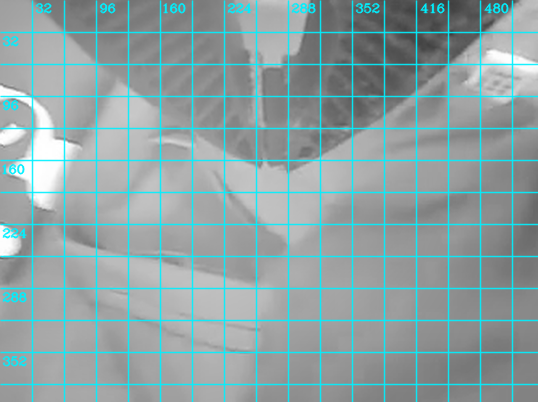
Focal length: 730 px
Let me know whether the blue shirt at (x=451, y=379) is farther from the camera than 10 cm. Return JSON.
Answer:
{"result": true}
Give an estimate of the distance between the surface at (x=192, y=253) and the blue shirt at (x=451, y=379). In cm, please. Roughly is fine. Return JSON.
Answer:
{"result_cm": 8}
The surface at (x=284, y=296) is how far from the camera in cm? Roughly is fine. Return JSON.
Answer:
{"result_cm": 21}
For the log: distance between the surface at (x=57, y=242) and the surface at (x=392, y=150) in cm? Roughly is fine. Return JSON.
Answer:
{"result_cm": 10}
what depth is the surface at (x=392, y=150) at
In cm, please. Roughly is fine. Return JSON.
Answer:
{"result_cm": 22}
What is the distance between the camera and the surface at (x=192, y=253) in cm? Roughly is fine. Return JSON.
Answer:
{"result_cm": 21}
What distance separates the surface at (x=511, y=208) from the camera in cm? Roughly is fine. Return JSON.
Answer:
{"result_cm": 21}
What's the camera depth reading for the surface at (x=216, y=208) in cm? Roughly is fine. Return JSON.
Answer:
{"result_cm": 21}
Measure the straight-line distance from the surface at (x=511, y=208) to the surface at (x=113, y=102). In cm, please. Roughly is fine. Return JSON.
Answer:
{"result_cm": 12}
